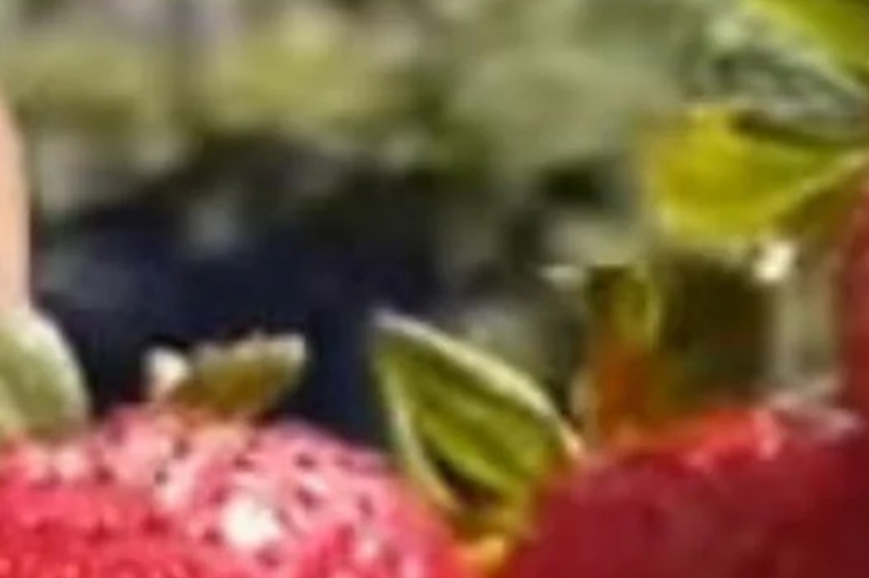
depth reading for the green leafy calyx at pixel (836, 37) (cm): 58.3
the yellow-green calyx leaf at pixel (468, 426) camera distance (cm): 60.0
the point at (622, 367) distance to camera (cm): 60.2
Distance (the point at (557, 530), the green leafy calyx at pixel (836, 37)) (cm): 3.0
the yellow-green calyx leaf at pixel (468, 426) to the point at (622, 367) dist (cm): 0.8
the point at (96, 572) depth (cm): 56.9
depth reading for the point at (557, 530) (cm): 59.3
